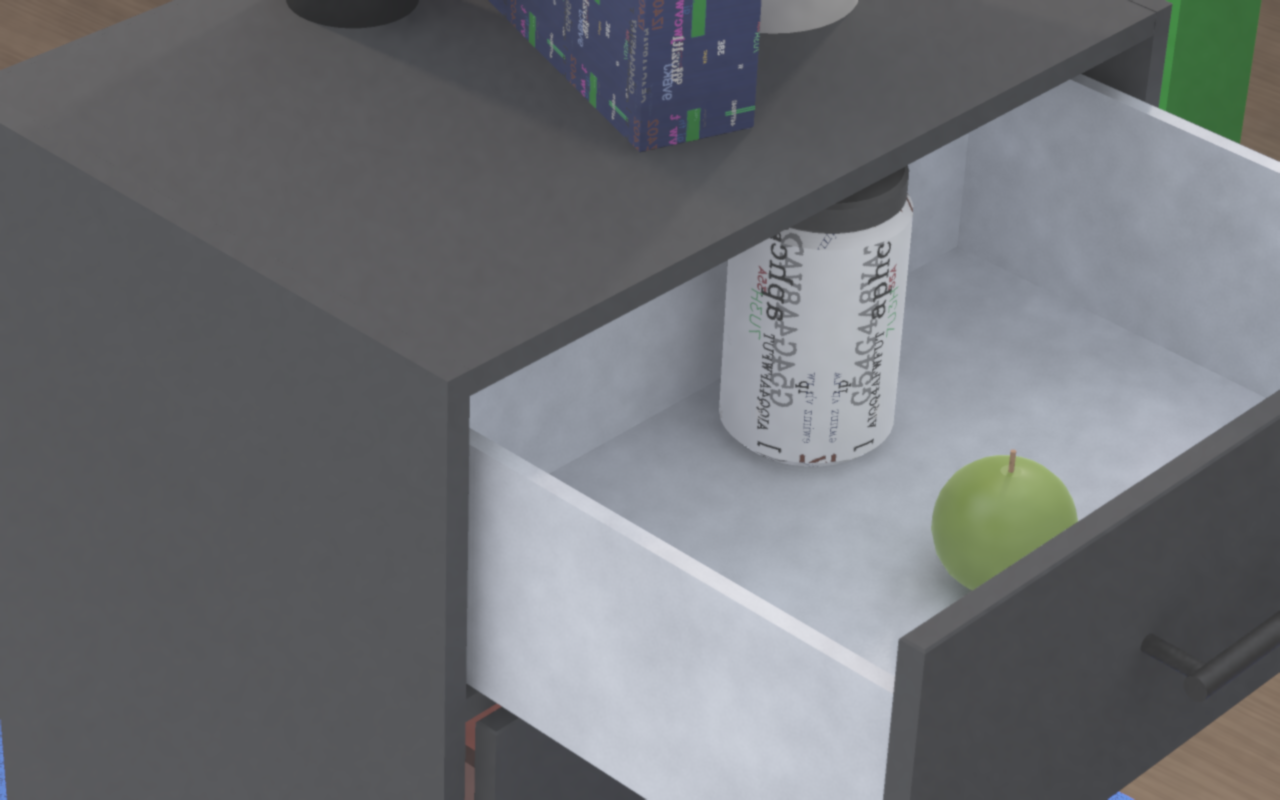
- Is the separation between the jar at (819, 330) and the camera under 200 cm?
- Yes
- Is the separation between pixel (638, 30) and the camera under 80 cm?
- No
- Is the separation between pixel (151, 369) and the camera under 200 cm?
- Yes
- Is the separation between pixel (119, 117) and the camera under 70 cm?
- No
